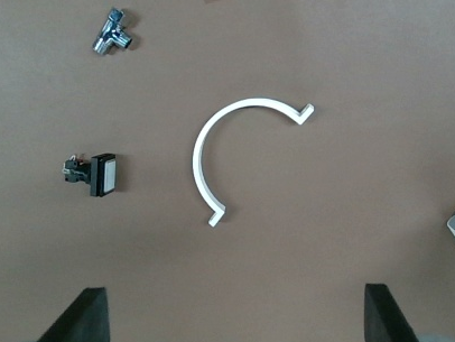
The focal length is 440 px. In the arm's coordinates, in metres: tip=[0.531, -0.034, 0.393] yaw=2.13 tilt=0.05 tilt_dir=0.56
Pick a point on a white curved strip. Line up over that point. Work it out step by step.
White curved strip: at (256, 102)
Going straight down, the gripper lands at: (257, 134)
Offset right in the image ≈ -0.001 m
Offset up in the image ≈ 0.042 m
Image right, in the arm's axes = (cos(yaw), sin(yaw)) = (cos(2.13), sin(2.13)) = (-0.531, 0.848)
Image up, in the arm's axes = (-sin(yaw), cos(yaw)) = (-0.848, -0.531)
Move = offset right × image right + offset up × image up = -0.001 × (-0.531, 0.848) + 0.042 × (-0.848, -0.531) = (-0.035, -0.023) m
Goal = tip + move = (0.531, -0.034) + (-0.035, -0.023) = (0.496, -0.057) m
Length of the move = √((-0.035)² + (-0.023)²) = 0.042 m
Lined up to begin with (within 0.02 m)? 0.042 ≥ 0.02, so no
